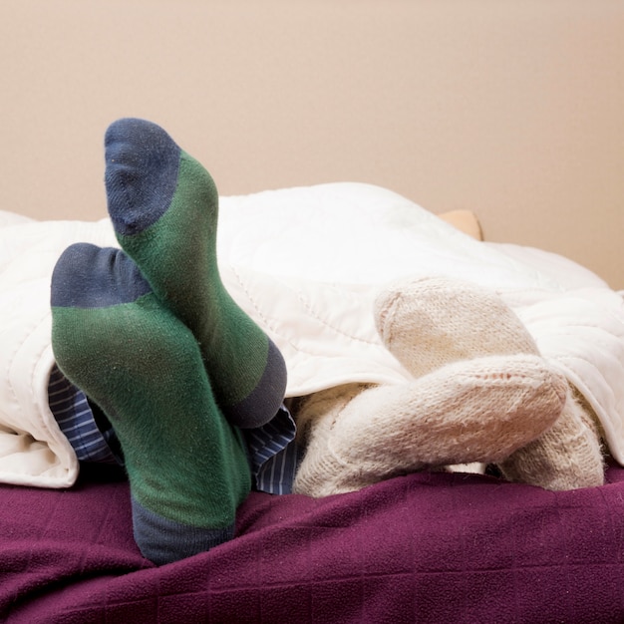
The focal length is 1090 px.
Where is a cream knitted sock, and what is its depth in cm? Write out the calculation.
Location: (426, 421)
Edge pixels: (306, 453), (565, 385)
Span in the image = sqrt((565 - 306)^2 + (453 - 385)^2) = 268 px
True span: about 23.0 cm
Distance = focal length * true span / span in the image = 1090 * 23.0 / 268 = 93.5 cm
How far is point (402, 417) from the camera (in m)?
0.936
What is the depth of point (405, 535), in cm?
90.0
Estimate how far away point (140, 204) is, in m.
0.931
